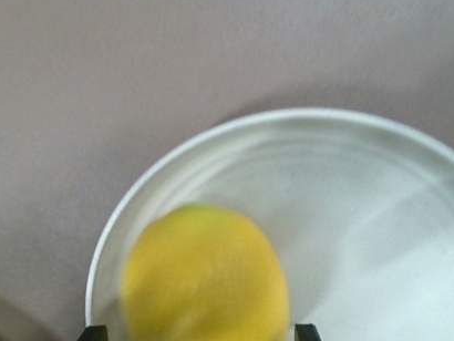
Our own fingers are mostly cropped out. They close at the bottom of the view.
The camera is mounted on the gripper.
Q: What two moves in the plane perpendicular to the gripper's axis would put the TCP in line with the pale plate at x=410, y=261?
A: right 3.6 in; up 0.8 in
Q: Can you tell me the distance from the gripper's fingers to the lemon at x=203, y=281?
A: 1.1 in
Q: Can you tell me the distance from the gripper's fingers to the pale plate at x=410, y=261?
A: 3.9 in
